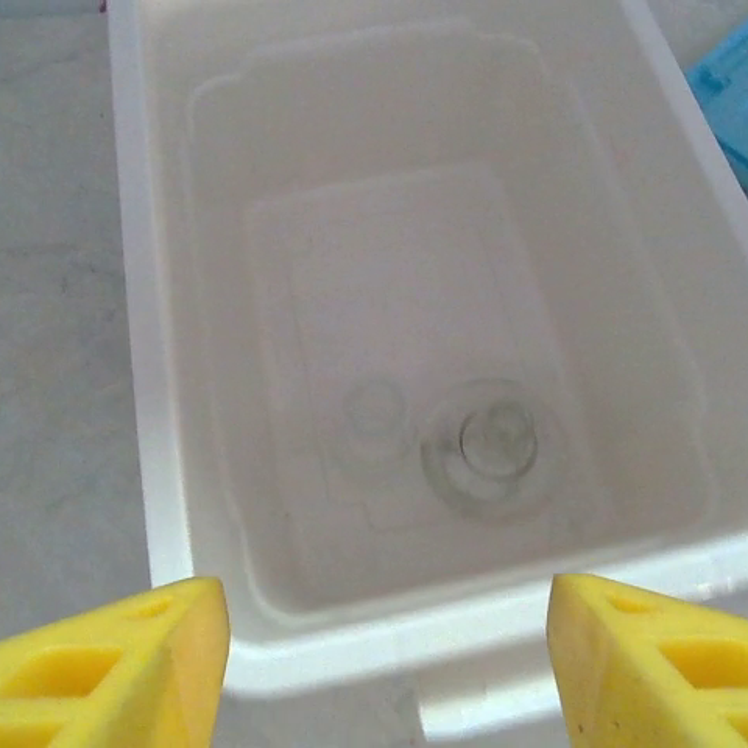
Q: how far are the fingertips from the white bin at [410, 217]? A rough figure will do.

0.37 meters

